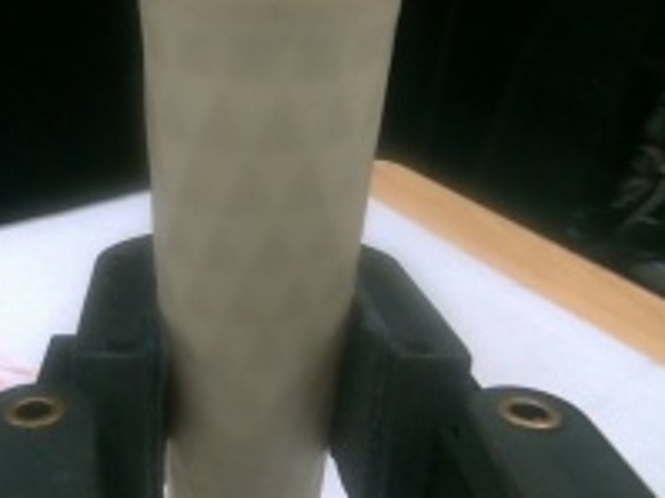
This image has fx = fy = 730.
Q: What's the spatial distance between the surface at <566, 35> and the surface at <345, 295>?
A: Roughly 1346 mm.
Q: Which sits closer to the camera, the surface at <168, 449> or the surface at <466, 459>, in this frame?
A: The surface at <466, 459> is nearer.
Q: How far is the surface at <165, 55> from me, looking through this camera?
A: I'd estimate 67 mm.
